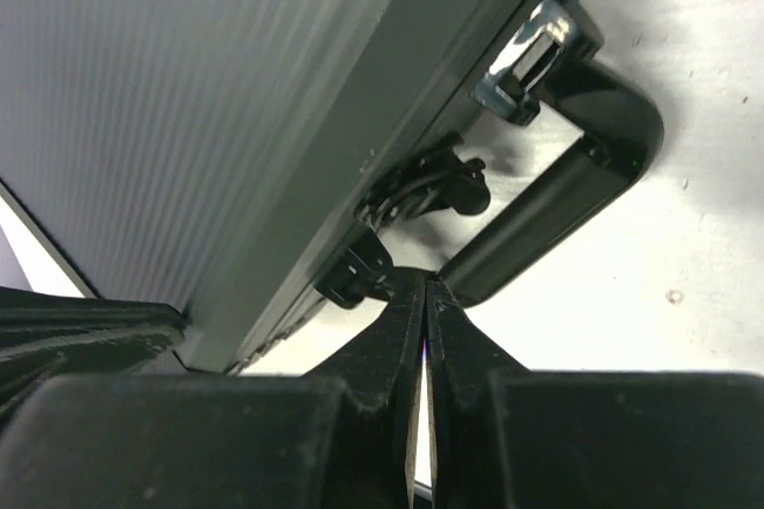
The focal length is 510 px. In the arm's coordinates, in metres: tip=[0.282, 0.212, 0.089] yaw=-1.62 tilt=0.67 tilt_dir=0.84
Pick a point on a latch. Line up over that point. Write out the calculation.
Latch: pixel (427, 187)
Where the gripper would land: (506, 214)
Gap right in the picture ~ -0.019 m
Gap up in the picture ~ 0.016 m
Picture right, in the arm's axes = (cos(yaw), sin(yaw)) = (cos(-1.62), sin(-1.62)) = (-0.049, -0.999)
Picture up, in the arm's axes = (-sin(yaw), cos(yaw)) = (0.999, -0.049)
Move = gap right * picture right + gap up * picture up = -0.019 * (-0.049, -0.999) + 0.016 * (0.999, -0.049) = (0.017, 0.018) m
New position = tip + move = (0.282, 0.212) + (0.017, 0.018) = (0.299, 0.230) m
Distance to move = sqrt(0.017**2 + 0.018**2) = 0.025 m
Lined up already (within 0.02 m)? 0.025 >= 0.02, so no
